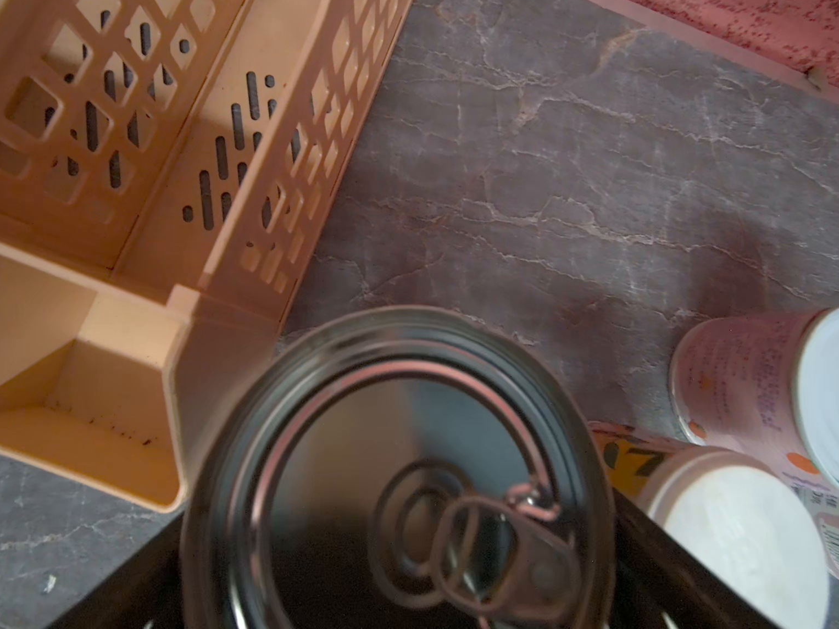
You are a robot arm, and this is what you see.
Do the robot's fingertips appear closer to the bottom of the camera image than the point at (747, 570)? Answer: No.
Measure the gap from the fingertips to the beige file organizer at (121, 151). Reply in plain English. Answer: It measures 17.2 centimetres.
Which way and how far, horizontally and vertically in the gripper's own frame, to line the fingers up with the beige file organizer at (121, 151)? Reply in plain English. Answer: It's 12.1 centimetres to the left and 6.9 centimetres up.
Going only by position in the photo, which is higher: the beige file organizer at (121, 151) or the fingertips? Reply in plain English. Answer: In the photo, the beige file organizer at (121, 151) appears higher than the fingertips.
